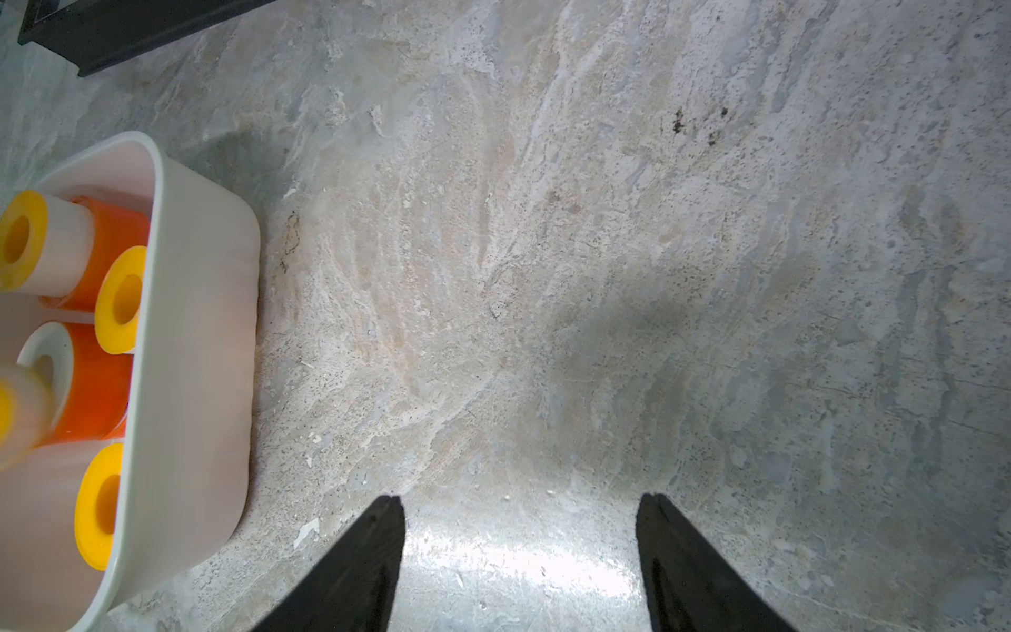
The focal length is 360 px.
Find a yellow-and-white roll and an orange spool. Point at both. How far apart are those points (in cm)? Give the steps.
Yellow-and-white roll: pixel (117, 306), depth ≈ 20.3 cm
Orange spool: pixel (121, 225), depth ≈ 22.0 cm
Gap across the image ≈ 5.0 cm
Depth gap = 22.0 - 20.3 = 1.7 cm
Total distance = sqrt(gap across the image^2 + depth gap^2) = sqrt(5.0^2 + 1.7^2) = 5.3 cm
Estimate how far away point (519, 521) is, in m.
0.16
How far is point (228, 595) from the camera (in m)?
0.21
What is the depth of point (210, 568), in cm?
21.2
